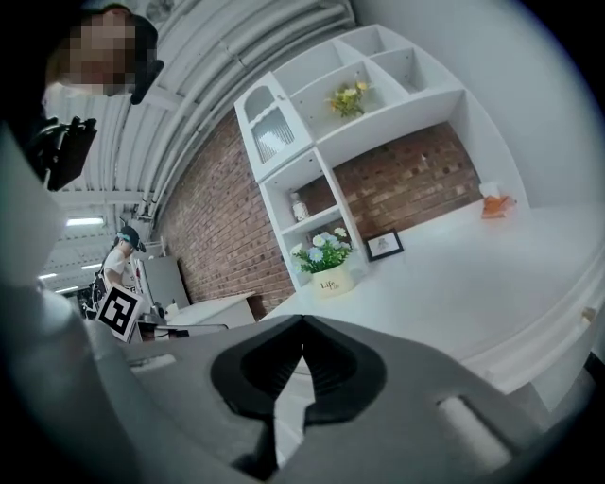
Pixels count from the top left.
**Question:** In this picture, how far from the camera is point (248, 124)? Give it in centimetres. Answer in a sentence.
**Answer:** Seen from the camera, point (248, 124) lies at a depth of 58.9 cm.

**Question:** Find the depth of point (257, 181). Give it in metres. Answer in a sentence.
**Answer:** Along the camera's viewing axis, point (257, 181) is 0.591 m out.

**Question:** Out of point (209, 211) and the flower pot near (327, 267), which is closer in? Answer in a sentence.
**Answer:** Between point (209, 211) and the flower pot near (327, 267), the one closer to the camera is the flower pot near (327, 267).

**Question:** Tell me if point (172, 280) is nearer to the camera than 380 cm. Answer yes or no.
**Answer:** Yes

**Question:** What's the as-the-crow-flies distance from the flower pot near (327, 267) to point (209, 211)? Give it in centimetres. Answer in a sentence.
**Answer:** The real-world distance between the flower pot near (327, 267) and point (209, 211) is approximately 142.0 cm.

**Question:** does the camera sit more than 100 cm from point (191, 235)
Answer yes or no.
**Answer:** Yes

